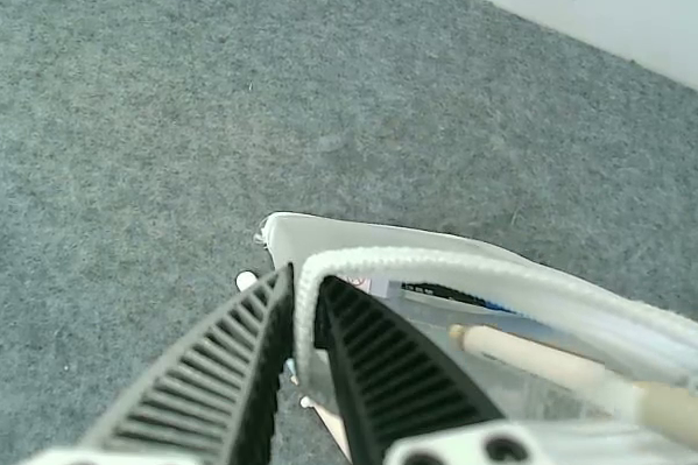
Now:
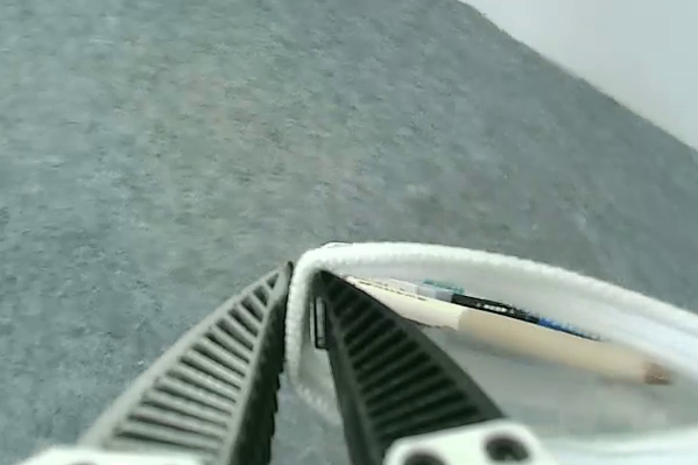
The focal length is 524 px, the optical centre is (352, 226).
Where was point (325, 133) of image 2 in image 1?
[227, 102]
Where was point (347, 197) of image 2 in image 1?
[260, 163]
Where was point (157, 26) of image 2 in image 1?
[31, 22]
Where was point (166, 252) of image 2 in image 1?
[76, 252]
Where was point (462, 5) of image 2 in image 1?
out of view
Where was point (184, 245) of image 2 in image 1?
[94, 241]
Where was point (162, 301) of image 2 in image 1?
[80, 301]
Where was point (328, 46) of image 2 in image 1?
[217, 11]
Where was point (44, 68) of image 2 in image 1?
out of view
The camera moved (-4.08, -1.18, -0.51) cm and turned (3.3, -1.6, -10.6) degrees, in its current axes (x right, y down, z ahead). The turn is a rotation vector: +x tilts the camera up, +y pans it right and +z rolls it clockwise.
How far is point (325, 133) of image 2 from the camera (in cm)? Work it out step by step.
In image 1: (227, 102)
Lens distortion: small
Corrected for the turn = (227, 102) rotated by (-3.3, 1.6, 10.6) degrees = (265, 115)
Parallax in x = 265 - 325 = -60 px
Pixels from centre = 265 - 352 = -87 px
Depth = (focal length * move right - pixels from centre * move ahead) / parallax = (524 * (-4.08) - (-87) * (-0.51)) / (-60) = (-2137.92 - 44.37) / (-60) = -2182.29 / (-60) = 36.4 cm
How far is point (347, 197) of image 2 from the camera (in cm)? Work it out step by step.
In image 1: (260, 163)
Lens distortion: small
Corrected for the turn = (260, 163) rotated by (-3.3, 1.6, 10.6) degrees = (286, 179)
Parallax in x = 286 - 347 = -61 px
Pixels from centre = 286 - 352 = -66 px
Depth = (focal length * move right - pixels from centre * move ahead) / parallax = (524 * (-4.08) - (-66) * (-0.51)) / (-61) = (-2137.92 - 33.66) / (-61) = -2171.58 / (-61) = 35.6 cm
